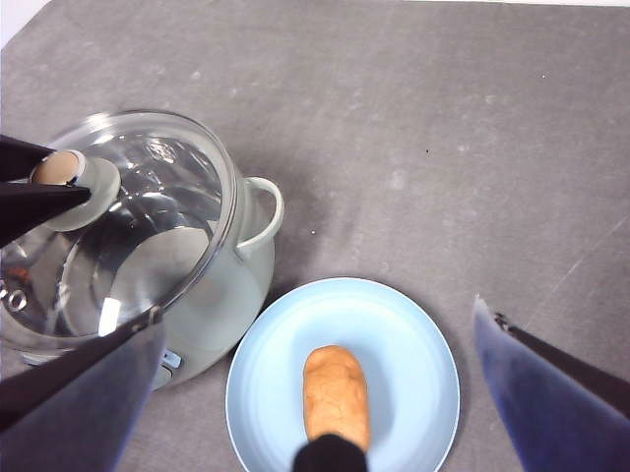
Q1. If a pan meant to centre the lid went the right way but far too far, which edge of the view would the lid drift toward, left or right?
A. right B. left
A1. A.

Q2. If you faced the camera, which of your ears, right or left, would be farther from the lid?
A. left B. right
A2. A.

